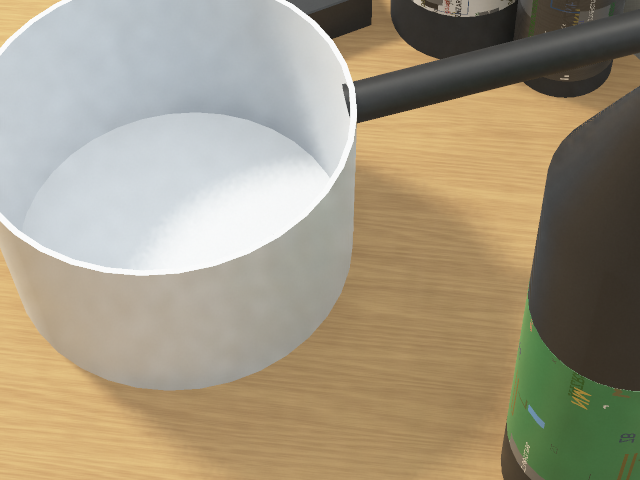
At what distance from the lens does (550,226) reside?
22.37 inches

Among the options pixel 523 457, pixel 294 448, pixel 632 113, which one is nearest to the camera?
pixel 632 113

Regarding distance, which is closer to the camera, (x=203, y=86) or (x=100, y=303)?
(x=100, y=303)

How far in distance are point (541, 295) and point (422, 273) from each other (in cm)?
22.7

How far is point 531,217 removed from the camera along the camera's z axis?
0.849 meters

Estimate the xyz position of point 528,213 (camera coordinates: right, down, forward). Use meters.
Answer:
(0.120, -0.015, 0.851)

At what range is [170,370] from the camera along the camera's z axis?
0.771 meters

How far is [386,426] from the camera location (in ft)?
2.538

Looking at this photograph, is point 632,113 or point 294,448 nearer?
point 632,113

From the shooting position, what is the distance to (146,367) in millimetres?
770

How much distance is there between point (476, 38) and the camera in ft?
2.963

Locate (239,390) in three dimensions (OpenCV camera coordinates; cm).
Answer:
(-4.3, 8.0, 78.8)

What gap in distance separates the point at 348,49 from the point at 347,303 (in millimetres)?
190

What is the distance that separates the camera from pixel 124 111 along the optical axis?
883 millimetres

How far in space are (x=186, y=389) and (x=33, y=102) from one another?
0.183 meters

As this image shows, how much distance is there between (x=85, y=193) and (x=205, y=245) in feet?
0.268

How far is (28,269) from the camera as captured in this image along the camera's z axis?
734 millimetres
